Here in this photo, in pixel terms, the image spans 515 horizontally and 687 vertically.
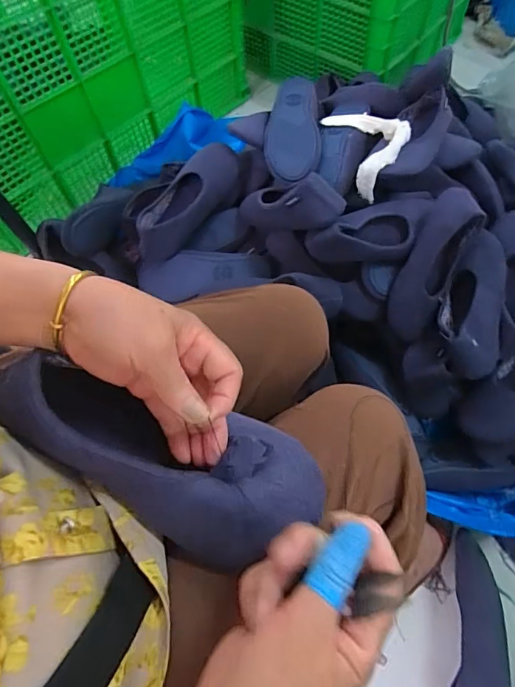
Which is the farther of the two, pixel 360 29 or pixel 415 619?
pixel 360 29

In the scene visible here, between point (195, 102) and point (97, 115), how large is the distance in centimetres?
32.9

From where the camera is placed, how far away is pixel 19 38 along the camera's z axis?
2.486 ft

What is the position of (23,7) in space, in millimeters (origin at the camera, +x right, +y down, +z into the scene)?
(-419, -603, 735)

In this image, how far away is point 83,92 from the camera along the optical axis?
0.91 metres

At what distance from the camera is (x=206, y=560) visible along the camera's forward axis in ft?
1.07

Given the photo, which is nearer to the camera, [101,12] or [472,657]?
[472,657]

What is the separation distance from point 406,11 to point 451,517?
45.02 inches

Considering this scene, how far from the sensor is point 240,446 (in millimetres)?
320

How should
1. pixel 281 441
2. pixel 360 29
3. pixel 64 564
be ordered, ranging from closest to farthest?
pixel 64 564
pixel 281 441
pixel 360 29

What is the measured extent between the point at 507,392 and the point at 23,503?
64.6cm

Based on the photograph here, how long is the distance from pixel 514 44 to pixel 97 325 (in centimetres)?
174.0

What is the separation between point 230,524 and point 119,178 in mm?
1017

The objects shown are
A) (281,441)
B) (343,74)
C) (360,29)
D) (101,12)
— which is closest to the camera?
(281,441)

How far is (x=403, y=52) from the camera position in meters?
1.10

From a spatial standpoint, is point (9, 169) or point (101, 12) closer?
point (101, 12)

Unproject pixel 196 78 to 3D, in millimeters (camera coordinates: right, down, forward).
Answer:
(-167, -730, 1121)

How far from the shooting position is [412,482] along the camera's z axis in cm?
39.6

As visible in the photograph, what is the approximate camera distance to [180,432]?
0.34 m

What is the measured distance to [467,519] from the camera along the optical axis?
72.0 centimetres

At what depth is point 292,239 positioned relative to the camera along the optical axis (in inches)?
30.18

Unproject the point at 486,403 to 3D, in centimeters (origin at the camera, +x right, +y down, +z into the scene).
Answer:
(36.1, 9.0, 67.6)

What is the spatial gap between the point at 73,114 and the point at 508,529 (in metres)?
1.14
